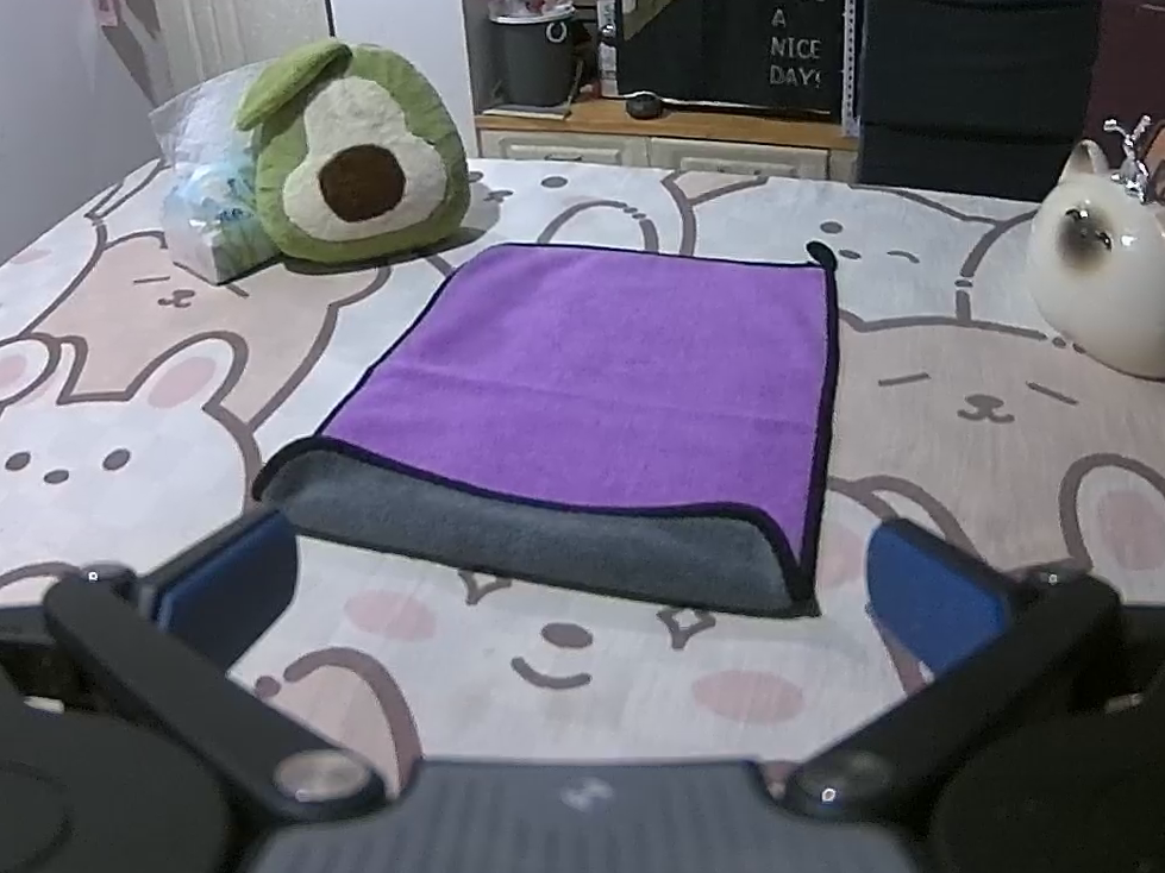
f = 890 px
* **the green avocado plush measured width:** 0.171 metres
* **the plastic bag at [212, 232] ↔ the green avocado plush at [357, 145] distance:** 0.143 metres
* **measured depth of the green avocado plush:** 0.694 metres
* **estimated depth of the white cat-shaped ceramic at [1131, 280]:** 0.508 metres
